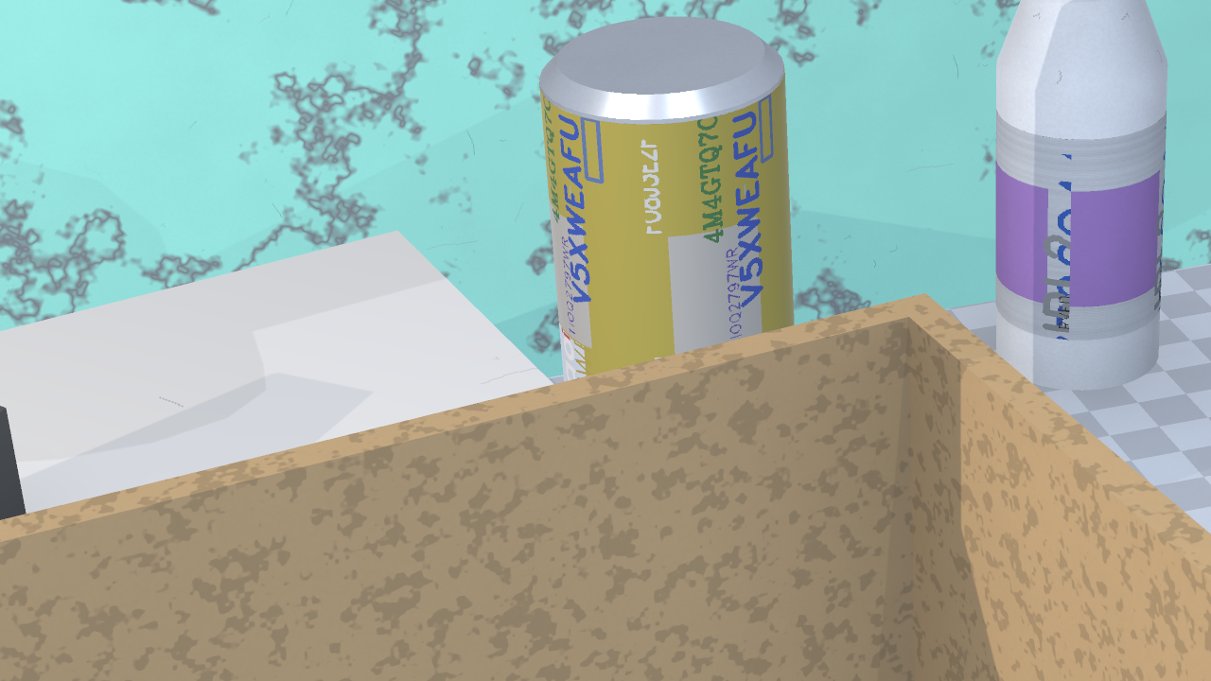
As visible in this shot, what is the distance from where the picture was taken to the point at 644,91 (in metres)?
0.573

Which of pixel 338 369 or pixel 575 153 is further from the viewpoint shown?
pixel 338 369

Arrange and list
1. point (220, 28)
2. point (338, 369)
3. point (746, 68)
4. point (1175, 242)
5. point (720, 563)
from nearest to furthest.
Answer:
1. point (720, 563)
2. point (746, 68)
3. point (338, 369)
4. point (220, 28)
5. point (1175, 242)

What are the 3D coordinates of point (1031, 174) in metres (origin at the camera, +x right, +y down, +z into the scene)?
(0.109, -0.042, 0.700)

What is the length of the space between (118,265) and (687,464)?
0.554 meters

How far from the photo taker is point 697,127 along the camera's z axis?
571 mm

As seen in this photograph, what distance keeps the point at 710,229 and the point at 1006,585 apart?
0.680ft

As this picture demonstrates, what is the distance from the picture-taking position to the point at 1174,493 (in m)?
0.674

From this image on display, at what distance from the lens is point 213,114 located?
2.956ft

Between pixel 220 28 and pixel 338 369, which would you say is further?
pixel 220 28

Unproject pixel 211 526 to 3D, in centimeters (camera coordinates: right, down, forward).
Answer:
(-5.3, 2.5, 36.8)

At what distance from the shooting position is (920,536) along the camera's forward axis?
411 mm

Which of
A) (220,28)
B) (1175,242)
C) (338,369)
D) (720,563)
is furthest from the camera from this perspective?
(1175,242)

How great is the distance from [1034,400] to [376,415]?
1.253ft

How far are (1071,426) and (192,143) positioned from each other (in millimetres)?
579

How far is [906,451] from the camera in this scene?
0.406m

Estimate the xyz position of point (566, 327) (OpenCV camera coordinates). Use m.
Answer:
(-0.009, -0.003, 0.610)

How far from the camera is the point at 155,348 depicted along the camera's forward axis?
0.778 meters

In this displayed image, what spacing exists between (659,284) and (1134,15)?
0.170 m

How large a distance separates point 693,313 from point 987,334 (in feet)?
0.607

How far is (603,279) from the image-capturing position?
1.940ft

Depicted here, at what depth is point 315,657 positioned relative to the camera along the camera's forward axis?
382mm
